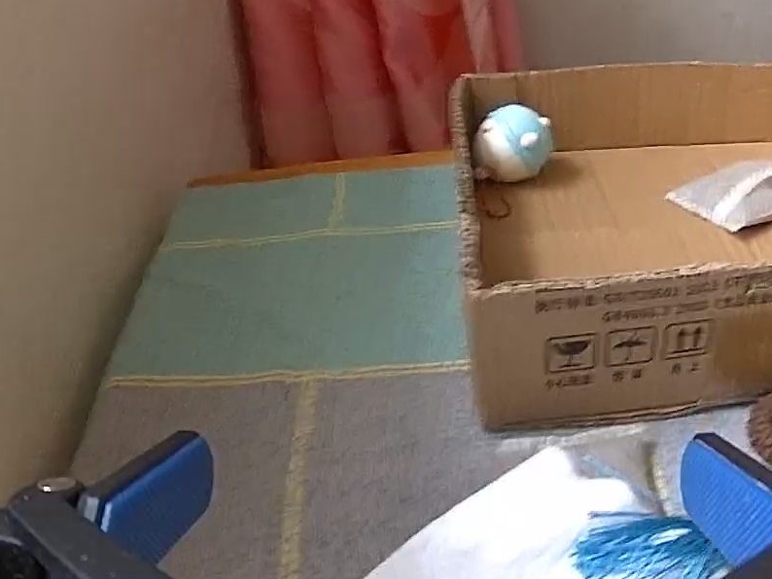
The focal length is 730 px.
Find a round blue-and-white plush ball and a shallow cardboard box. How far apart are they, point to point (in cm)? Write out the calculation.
Round blue-and-white plush ball: at (516, 140), depth ~ 43.5 cm
Shallow cardboard box: at (737, 335), depth ~ 28.4 cm
Difference across the image ~ 13.1 cm
Depth difference = 43.5 - 28.4 = 15.1 cm
Total distance = sqrt(difference across the image**2 + depth difference**2) = sqrt(13.1**2 + 15.1**2) = 20.0 cm
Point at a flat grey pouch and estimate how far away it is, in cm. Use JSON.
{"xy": [752, 196], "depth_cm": 39.1}
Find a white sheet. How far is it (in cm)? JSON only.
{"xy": [504, 549], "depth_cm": 23.8}
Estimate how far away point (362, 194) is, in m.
0.49
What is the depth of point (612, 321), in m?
0.28
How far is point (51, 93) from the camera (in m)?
0.34
